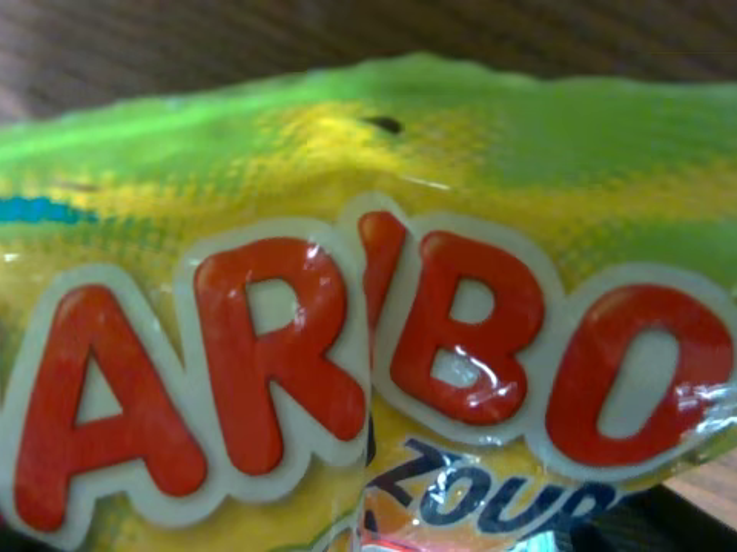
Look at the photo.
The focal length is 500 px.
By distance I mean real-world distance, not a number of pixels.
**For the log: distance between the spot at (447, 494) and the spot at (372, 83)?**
around 0.062 meters

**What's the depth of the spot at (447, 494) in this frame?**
around 0.062 meters

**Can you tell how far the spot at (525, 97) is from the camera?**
around 0.078 meters

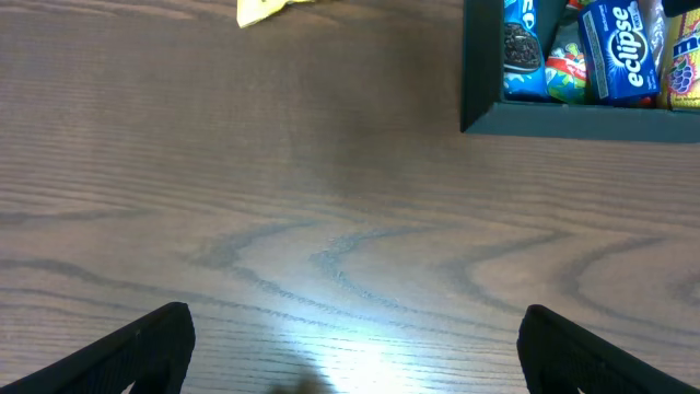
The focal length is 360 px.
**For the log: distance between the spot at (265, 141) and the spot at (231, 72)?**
around 0.072 meters

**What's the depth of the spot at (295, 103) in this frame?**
around 0.318 meters

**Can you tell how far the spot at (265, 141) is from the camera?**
around 0.316 meters

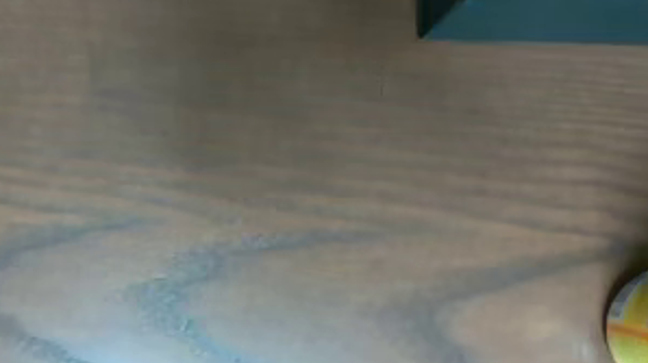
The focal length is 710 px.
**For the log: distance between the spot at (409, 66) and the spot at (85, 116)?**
around 0.145 meters

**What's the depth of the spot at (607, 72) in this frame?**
around 0.334 meters

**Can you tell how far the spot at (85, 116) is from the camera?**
around 0.300 meters

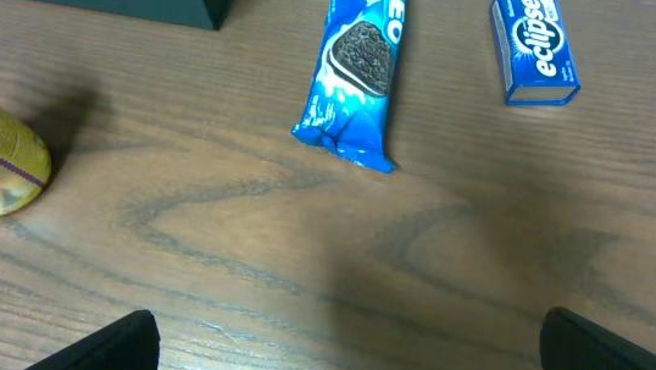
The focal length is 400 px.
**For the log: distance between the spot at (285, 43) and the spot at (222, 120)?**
around 0.070 meters

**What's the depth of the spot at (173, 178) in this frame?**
around 0.231 meters

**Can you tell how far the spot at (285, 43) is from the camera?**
around 0.268 meters

